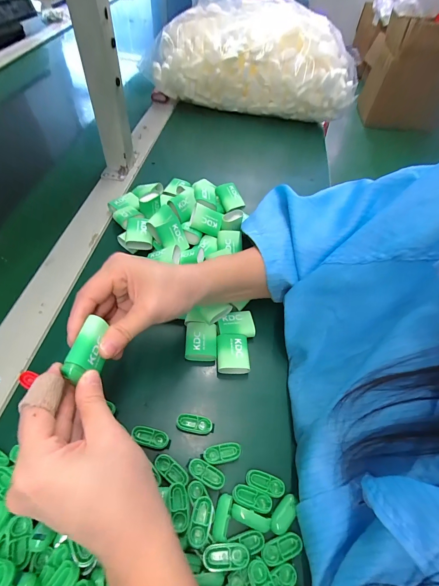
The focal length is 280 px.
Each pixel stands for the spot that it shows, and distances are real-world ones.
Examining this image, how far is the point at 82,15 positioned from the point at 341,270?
17.06 inches

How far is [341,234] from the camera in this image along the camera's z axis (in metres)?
0.296

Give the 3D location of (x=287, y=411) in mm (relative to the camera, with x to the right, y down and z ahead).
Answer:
(69, 124, 281)

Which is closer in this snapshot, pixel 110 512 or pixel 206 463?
pixel 110 512

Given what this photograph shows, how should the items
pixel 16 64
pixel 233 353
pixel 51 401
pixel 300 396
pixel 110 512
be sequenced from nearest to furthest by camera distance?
pixel 110 512 < pixel 51 401 < pixel 300 396 < pixel 233 353 < pixel 16 64

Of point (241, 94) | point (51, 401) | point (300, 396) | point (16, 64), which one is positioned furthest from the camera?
point (16, 64)

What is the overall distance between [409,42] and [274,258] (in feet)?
8.874

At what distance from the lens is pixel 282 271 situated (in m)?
0.306

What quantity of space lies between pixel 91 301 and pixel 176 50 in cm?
61.5

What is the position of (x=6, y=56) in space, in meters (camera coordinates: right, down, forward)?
(-0.562, -0.608, 0.819)

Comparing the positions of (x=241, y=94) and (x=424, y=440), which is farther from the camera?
(x=241, y=94)

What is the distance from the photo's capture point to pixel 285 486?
0.773 ft

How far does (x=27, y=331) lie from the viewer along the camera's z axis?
30.7 centimetres

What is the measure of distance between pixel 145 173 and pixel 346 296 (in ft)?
1.399

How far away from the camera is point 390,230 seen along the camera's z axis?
24.7cm

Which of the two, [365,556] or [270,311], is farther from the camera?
[270,311]

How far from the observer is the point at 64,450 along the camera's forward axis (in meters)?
0.150

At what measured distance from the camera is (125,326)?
0.737ft

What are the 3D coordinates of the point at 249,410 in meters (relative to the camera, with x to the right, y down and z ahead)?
(0.031, 0.124, 0.282)

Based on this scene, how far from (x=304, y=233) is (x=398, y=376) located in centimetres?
17.0

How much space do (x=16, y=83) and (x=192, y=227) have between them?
88.6 centimetres

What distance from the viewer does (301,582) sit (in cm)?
19.5

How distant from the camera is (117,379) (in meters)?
0.286
